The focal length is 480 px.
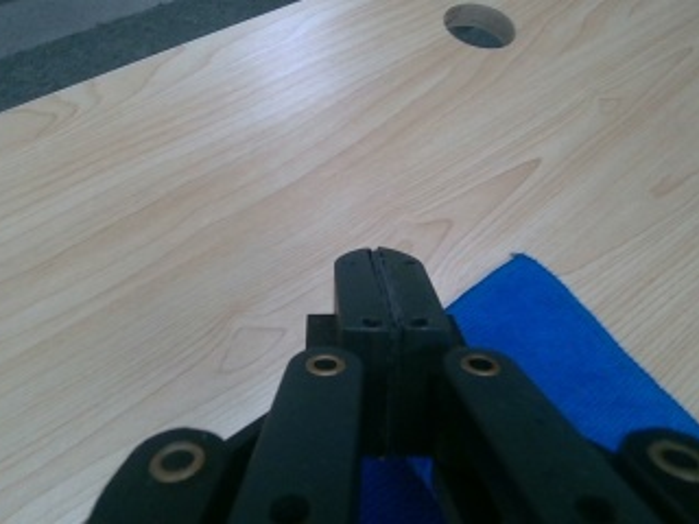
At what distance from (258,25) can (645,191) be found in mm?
248

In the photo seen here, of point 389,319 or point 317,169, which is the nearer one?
point 389,319

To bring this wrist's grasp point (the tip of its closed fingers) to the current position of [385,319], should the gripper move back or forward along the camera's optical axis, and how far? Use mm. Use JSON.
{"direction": "back", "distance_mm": 25}

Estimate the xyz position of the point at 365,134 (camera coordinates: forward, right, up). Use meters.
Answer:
(0.261, 0.009, 0.070)

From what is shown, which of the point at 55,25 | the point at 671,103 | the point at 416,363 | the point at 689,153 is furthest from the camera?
the point at 55,25

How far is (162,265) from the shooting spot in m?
0.207

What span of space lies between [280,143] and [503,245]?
4.93 inches

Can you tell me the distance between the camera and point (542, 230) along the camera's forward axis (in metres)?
0.242

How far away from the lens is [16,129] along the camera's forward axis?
0.235 m

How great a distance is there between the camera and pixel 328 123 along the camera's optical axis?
0.859ft

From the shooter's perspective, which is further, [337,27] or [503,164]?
[337,27]

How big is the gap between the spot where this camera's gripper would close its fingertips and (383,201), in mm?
131

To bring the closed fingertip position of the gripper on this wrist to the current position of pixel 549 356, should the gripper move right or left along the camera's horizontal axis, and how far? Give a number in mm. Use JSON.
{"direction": "right", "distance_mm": 81}

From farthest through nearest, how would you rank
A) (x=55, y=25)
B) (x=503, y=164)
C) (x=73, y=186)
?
(x=55, y=25), (x=503, y=164), (x=73, y=186)

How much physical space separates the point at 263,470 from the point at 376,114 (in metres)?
0.242

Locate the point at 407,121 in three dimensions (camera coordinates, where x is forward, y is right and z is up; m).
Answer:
(0.269, 0.032, 0.080)

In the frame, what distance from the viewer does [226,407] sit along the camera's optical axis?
180 millimetres

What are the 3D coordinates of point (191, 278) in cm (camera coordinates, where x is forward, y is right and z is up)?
(20.5, -7.0, -0.7)

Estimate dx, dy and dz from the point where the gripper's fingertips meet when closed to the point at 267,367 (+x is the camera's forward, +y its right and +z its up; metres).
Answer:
(0.076, -0.037, -0.035)

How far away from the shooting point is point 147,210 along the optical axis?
0.220 m

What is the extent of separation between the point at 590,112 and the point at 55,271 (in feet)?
0.994

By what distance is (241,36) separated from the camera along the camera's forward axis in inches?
11.45

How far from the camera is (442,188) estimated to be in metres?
0.248

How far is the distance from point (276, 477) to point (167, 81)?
0.868 ft

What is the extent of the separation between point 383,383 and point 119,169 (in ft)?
0.658

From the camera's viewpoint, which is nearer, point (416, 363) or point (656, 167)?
point (416, 363)

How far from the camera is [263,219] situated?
22.5 centimetres
